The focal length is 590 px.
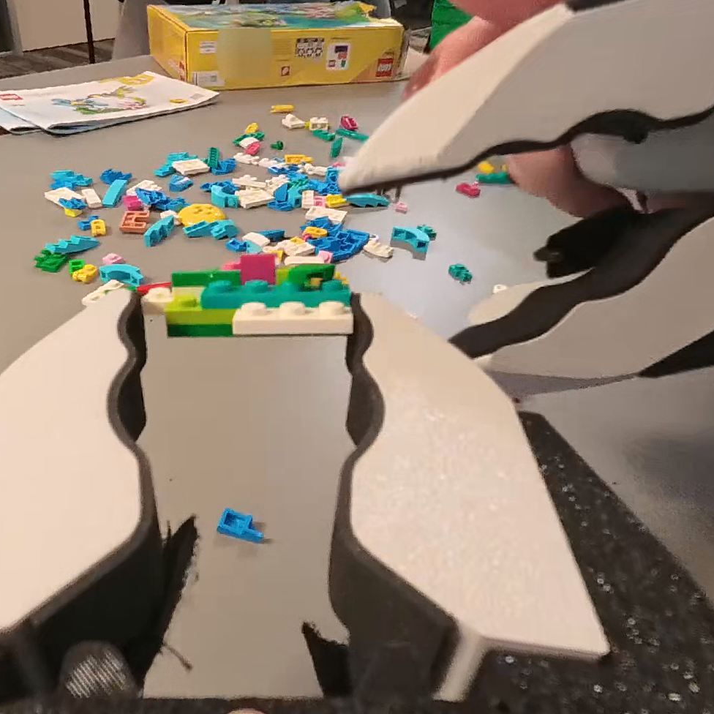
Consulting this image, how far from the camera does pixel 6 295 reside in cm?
27.6

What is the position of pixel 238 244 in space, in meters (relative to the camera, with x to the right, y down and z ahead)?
(-0.076, -0.069, 0.348)

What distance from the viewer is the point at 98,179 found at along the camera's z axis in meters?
0.404

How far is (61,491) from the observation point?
0.072 m

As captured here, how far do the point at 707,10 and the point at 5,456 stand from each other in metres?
0.161

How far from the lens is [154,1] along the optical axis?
2492 mm

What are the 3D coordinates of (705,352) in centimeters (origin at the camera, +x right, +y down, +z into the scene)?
(8.1, -0.2, 16.3)

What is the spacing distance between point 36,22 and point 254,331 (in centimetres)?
464.9

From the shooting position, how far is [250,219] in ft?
1.257

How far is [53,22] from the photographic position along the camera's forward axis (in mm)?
3656

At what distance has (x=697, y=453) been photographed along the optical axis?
10.54 inches

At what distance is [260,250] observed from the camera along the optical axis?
1.122 feet

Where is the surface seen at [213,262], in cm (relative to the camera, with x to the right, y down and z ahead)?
(-8.7, -5.7, 33.3)

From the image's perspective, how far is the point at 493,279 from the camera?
36.4 centimetres

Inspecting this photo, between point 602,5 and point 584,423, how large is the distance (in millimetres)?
177
